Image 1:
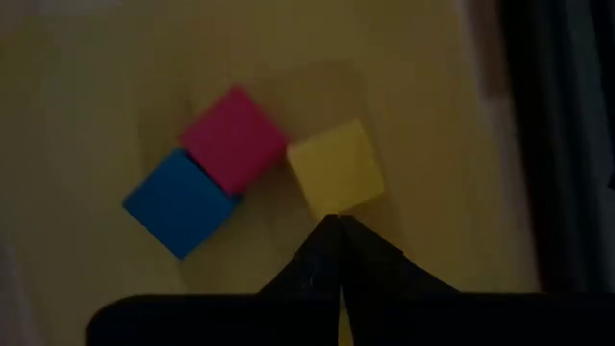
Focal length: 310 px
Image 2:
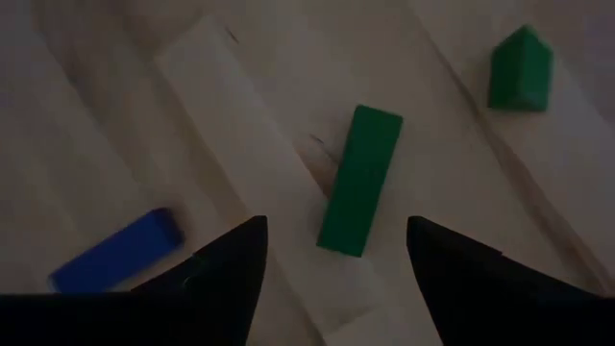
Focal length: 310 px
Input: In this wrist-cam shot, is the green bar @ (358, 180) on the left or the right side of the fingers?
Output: Right.
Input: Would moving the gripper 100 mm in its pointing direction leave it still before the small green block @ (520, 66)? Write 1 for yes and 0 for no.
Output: 0
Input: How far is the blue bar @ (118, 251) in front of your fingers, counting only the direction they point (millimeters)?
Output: 53 mm.
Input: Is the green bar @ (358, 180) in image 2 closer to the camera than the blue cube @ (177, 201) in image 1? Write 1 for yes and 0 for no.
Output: 0
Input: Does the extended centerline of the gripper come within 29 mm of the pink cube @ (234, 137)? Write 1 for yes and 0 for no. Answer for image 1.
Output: 0
